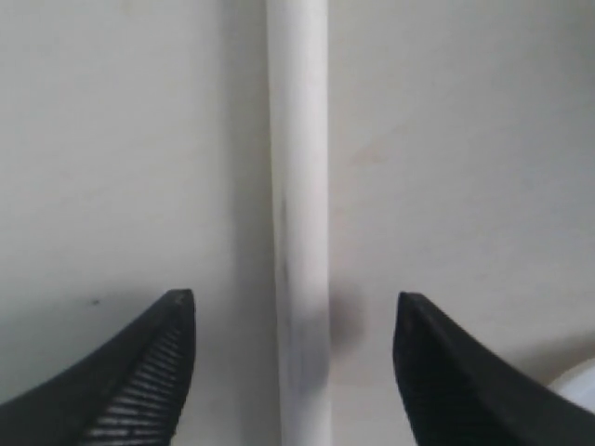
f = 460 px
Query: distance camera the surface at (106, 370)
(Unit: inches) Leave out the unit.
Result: 3.1
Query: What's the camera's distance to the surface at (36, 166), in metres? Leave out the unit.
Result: 0.123
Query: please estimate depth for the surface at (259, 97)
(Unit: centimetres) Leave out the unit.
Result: 12.1
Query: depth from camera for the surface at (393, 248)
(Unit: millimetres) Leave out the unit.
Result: 132
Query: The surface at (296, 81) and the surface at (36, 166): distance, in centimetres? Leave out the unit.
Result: 7.2
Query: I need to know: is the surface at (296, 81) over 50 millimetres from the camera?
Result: Yes.
